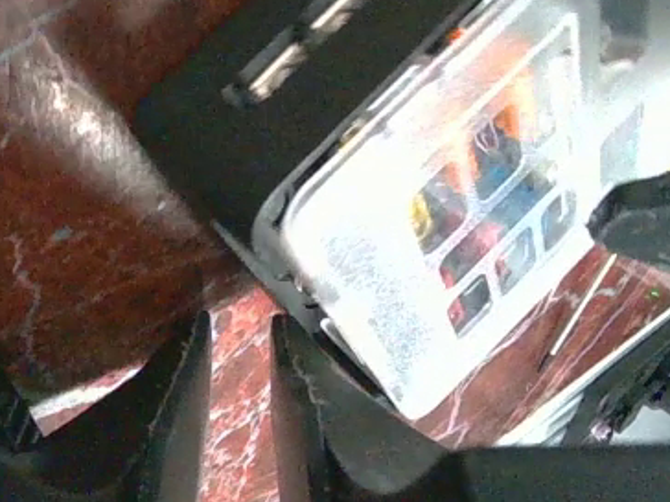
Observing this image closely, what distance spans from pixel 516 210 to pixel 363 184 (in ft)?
0.149

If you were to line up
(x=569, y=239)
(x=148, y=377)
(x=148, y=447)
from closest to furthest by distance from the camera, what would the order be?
(x=148, y=447), (x=148, y=377), (x=569, y=239)

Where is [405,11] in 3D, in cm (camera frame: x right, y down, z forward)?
(0.9, -3.2, 9.9)

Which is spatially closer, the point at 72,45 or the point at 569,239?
the point at 72,45

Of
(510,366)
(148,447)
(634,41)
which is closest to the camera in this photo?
(148,447)

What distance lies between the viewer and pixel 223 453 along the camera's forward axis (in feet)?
0.607

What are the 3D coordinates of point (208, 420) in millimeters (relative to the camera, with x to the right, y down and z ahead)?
(-30, 40, 168)

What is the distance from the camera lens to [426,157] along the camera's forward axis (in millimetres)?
103

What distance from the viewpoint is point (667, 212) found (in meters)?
0.123

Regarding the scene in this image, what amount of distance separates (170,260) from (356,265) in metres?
0.043

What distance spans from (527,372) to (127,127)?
25.1 centimetres

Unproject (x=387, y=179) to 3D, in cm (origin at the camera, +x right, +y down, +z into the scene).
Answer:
(0.7, -1.0, 9.9)

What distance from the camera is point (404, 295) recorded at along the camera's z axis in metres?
0.120

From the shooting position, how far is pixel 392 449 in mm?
79

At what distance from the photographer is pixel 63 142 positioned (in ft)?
0.337

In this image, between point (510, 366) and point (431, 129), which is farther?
point (510, 366)

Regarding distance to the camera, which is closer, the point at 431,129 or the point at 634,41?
the point at 431,129

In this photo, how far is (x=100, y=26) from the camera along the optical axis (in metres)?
0.097

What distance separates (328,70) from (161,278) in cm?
5.6

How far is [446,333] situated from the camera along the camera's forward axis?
0.139 m

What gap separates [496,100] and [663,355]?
0.384 m

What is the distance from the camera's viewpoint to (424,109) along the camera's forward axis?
9.6cm

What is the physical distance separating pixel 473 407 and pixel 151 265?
20.1cm
